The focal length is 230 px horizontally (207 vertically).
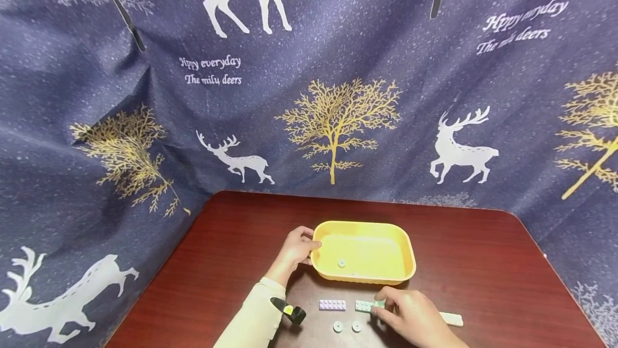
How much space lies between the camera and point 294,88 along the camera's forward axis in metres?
0.456

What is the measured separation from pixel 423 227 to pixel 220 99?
0.659 m

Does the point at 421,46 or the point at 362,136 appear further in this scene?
the point at 362,136

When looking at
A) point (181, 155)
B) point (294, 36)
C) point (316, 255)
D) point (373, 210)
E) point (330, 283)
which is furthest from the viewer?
point (373, 210)

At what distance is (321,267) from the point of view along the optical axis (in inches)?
23.68

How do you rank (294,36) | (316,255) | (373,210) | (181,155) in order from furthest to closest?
(373,210)
(181,155)
(316,255)
(294,36)

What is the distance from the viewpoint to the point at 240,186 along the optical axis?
808 millimetres

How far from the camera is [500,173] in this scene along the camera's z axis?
1.981 feet

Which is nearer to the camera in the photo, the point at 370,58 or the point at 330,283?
the point at 370,58

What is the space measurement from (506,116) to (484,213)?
0.349 meters

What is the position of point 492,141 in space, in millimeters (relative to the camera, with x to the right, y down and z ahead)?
(442, -89, 548)

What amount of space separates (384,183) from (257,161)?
39.0 cm

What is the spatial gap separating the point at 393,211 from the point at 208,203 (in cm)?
63.7

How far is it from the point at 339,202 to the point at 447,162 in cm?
36.0

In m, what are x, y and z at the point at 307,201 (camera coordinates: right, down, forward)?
(-0.010, 0.109, 0.805)

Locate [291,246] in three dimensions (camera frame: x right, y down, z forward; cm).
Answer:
(-4.3, 18.2, 51.3)

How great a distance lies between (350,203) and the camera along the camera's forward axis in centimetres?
79.2

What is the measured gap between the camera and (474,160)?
59.0 centimetres

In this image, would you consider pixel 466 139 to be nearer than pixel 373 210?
Yes

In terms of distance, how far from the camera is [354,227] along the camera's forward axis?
23.83 inches

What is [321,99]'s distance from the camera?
1.570 feet

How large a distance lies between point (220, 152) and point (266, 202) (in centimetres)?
27.2

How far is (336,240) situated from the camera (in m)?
0.605
